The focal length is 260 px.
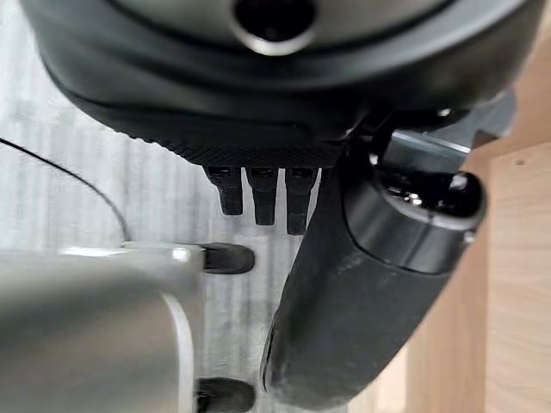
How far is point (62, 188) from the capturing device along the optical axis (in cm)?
51.1

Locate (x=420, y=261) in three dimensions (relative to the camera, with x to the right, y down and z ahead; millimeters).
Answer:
(27, 9, 54)

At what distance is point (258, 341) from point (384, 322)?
0.567 meters

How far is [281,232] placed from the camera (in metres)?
0.596

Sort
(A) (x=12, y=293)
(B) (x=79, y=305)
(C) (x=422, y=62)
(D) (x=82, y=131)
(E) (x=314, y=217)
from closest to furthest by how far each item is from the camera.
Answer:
(C) (x=422, y=62) < (E) (x=314, y=217) < (A) (x=12, y=293) < (B) (x=79, y=305) < (D) (x=82, y=131)

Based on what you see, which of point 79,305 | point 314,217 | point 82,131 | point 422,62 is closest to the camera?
point 422,62

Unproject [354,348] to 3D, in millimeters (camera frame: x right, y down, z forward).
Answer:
(18, 37, 74)

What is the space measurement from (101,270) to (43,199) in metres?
0.516

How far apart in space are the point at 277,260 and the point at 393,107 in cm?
55.3

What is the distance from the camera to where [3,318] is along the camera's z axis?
0.286ft

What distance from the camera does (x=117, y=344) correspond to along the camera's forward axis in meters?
0.125

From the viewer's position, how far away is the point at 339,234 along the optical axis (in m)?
0.060

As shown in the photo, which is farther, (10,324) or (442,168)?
(10,324)

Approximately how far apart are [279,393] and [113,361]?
0.080 metres

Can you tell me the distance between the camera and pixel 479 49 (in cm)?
4.3

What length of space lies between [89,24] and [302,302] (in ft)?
0.244

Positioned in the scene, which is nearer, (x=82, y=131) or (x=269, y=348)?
(x=269, y=348)

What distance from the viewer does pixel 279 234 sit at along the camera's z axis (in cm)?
59.5

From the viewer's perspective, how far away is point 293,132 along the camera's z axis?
6.2 centimetres

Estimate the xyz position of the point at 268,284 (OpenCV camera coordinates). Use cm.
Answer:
(-4.5, 15.1, 58.3)

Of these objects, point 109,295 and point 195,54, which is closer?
point 195,54

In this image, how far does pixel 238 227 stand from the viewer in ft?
1.881

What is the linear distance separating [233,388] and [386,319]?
57.7cm
